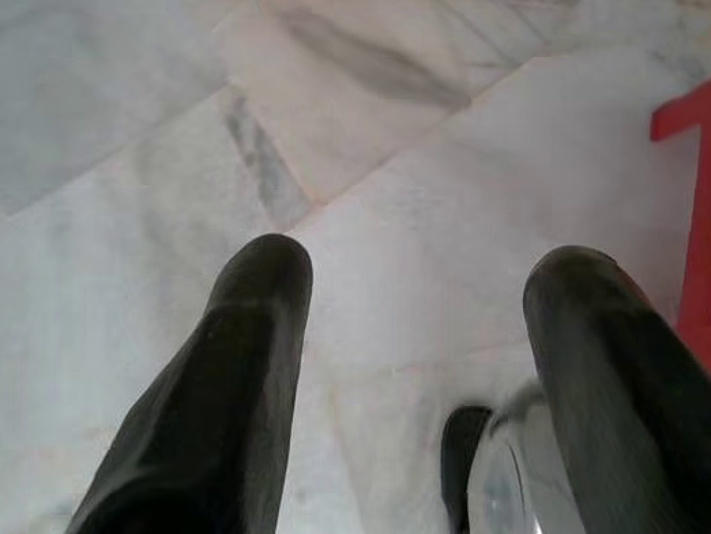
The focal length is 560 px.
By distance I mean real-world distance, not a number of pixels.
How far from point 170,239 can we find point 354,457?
33.5 centimetres

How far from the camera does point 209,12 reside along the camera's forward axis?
2.434 ft

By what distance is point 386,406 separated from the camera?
621 millimetres

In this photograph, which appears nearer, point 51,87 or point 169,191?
point 169,191

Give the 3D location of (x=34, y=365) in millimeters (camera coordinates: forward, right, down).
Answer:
(676, -380, 117)

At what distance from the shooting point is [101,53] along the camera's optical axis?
78.0 cm

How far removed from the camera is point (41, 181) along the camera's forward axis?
726mm

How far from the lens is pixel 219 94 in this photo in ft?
2.317

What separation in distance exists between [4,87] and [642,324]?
0.949 meters

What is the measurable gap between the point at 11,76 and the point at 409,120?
0.586 metres

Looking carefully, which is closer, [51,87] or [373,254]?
[373,254]

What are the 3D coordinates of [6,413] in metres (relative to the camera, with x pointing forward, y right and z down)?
(0.672, -0.410, 0.172)

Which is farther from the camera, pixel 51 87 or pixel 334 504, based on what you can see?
pixel 51 87

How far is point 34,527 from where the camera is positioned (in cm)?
65.0

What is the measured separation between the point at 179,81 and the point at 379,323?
410 mm

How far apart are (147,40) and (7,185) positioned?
0.871 feet

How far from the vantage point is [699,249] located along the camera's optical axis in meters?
0.505

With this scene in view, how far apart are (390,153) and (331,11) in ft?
0.688

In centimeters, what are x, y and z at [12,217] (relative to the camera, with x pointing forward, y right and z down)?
(71.6, -43.2, -6.3)

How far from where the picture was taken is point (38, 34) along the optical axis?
824 mm

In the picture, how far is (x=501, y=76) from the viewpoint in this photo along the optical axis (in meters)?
0.669
